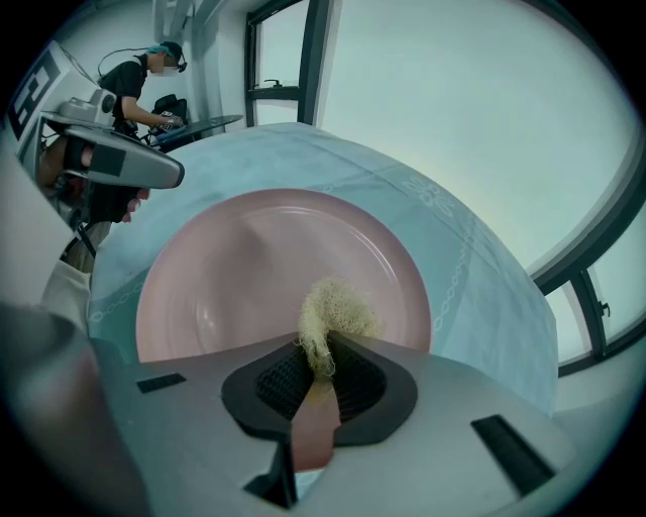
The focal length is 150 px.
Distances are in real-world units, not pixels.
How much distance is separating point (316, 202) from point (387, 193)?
17.7 cm

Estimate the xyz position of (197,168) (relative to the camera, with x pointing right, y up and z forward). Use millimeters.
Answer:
(-285, 201, 256)

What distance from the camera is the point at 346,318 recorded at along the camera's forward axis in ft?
0.400

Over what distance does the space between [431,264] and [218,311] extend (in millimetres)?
270

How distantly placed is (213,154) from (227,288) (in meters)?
0.388

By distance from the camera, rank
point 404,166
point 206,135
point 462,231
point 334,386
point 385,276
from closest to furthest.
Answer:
point 334,386 < point 385,276 < point 462,231 < point 404,166 < point 206,135

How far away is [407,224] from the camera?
0.235 meters

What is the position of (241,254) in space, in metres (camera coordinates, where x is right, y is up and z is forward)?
(-0.088, 0.002, 0.153)

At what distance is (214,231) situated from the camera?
0.147 meters

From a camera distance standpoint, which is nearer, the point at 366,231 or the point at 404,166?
the point at 366,231

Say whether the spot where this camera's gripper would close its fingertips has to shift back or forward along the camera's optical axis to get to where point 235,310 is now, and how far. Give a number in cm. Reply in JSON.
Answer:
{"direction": "forward", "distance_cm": 2.0}

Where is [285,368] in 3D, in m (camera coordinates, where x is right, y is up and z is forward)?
(-0.020, -0.061, 0.070)

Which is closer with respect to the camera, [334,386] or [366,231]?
[334,386]

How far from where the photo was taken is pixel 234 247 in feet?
0.505

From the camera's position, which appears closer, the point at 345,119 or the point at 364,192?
the point at 364,192

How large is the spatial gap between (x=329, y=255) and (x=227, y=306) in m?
0.118

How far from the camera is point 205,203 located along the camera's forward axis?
0.645ft

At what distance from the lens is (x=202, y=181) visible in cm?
22.9

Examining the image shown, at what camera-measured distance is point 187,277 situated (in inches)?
4.62

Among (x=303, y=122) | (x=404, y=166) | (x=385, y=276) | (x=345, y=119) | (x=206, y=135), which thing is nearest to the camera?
(x=385, y=276)

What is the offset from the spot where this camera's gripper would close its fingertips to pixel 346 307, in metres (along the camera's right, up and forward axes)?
(0.028, 0.009, 0.019)

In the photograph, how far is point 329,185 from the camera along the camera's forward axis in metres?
0.263

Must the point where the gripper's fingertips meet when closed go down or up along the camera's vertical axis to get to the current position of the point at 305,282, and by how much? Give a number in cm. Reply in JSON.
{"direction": "up", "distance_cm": 2.6}

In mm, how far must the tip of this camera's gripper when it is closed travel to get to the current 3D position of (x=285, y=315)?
40

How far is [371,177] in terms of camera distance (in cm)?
31.5

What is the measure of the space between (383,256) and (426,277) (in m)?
0.076

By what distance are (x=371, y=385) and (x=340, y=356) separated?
0.031 metres
